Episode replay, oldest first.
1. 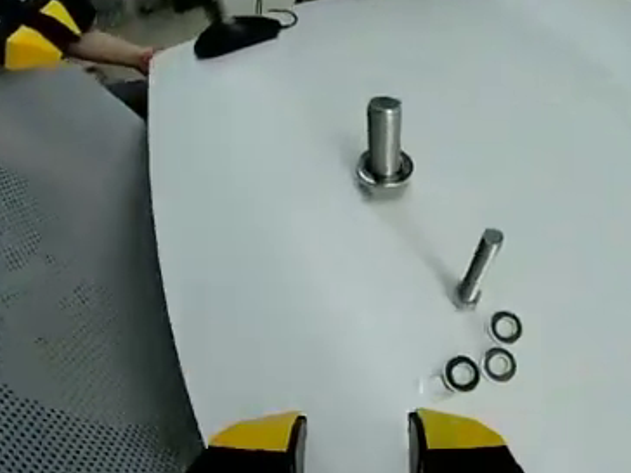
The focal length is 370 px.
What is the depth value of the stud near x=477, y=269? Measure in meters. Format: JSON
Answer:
{"value_m": 0.157}
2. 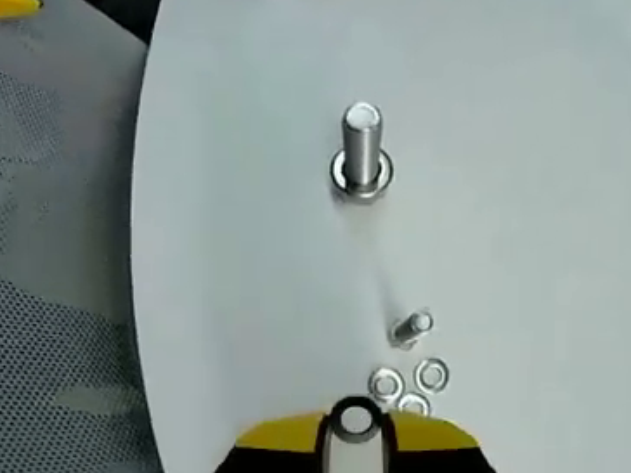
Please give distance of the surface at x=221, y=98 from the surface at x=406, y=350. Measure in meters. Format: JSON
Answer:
{"value_m": 0.229}
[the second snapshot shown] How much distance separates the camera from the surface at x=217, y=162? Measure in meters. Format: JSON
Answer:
{"value_m": 0.249}
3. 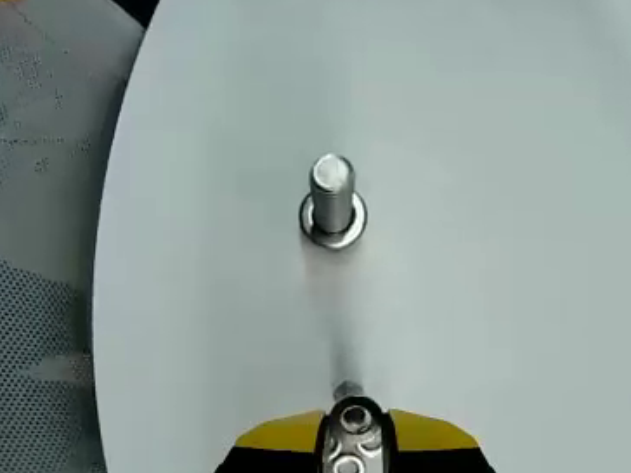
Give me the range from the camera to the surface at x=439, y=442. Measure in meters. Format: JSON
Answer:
{"value_m": 0.082}
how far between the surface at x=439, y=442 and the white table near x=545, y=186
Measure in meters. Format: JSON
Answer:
{"value_m": 0.207}
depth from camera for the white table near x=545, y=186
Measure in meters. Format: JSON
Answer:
{"value_m": 0.218}
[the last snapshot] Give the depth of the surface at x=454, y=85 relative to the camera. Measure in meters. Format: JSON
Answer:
{"value_m": 0.246}
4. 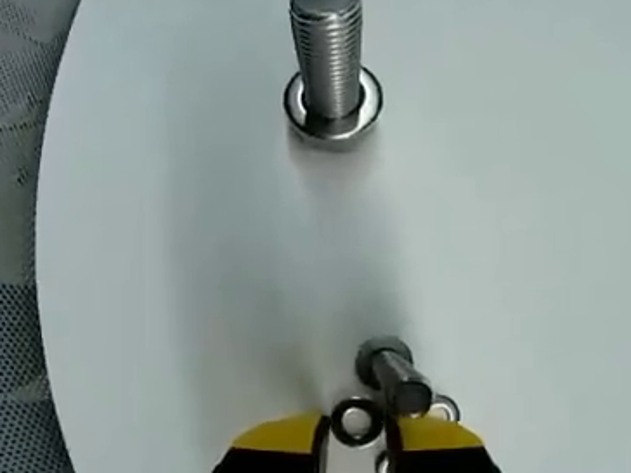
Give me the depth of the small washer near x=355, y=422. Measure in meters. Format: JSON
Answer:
{"value_m": 0.121}
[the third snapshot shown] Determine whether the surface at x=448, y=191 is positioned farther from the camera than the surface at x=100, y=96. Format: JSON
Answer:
{"value": false}
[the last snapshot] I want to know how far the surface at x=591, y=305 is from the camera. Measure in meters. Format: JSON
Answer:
{"value_m": 0.120}
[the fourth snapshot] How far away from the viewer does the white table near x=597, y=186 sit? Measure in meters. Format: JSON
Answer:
{"value_m": 0.131}
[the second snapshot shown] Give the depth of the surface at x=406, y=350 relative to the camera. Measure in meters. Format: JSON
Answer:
{"value_m": 0.193}
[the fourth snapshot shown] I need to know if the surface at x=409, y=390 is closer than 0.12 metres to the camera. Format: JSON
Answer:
{"value": true}
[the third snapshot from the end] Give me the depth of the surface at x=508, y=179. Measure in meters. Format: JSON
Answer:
{"value_m": 0.222}
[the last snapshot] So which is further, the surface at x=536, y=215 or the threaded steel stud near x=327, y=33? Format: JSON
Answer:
{"value": "surface at x=536, y=215"}
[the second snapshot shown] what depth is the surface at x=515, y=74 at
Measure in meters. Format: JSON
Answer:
{"value_m": 0.255}
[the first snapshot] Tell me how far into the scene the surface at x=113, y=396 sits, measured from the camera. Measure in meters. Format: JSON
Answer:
{"value_m": 0.189}
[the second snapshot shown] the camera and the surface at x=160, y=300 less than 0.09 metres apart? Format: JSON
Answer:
{"value": false}
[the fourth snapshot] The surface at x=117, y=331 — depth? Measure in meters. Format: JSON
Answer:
{"value_m": 0.138}
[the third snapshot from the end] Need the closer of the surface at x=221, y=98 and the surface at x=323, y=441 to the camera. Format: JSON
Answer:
{"value": "surface at x=323, y=441"}
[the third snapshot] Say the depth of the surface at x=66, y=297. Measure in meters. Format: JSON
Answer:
{"value_m": 0.223}
